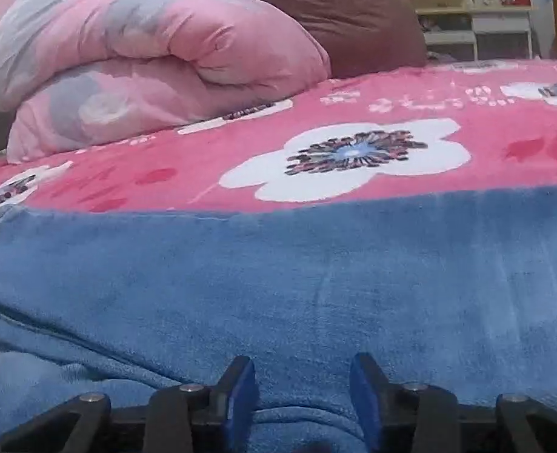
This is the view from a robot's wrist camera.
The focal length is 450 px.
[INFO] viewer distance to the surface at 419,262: 8in.
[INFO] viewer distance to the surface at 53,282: 9in.
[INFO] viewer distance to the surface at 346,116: 24in.
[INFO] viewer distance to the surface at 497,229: 8in.
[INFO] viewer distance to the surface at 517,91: 25in.
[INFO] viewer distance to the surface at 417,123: 20in.
